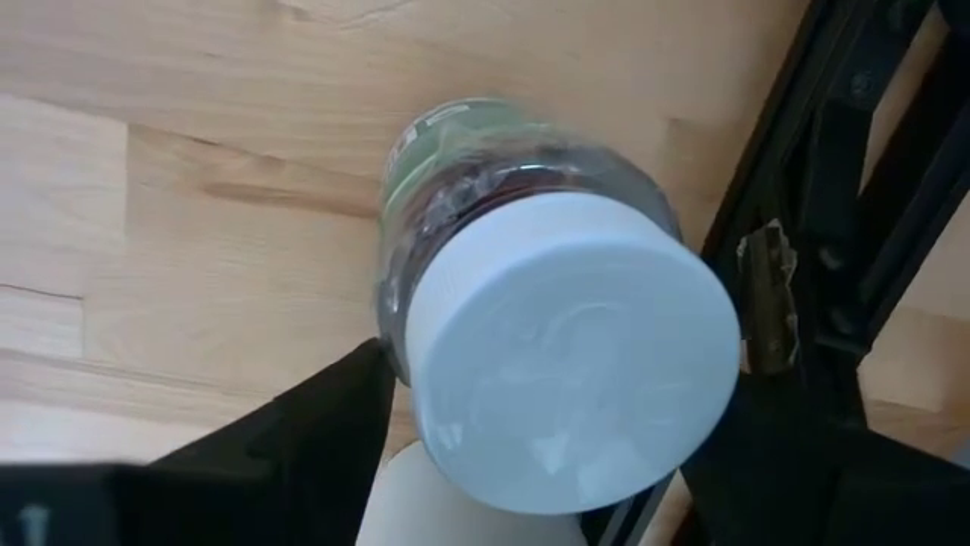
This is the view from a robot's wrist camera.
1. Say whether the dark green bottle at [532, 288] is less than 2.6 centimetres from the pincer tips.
no
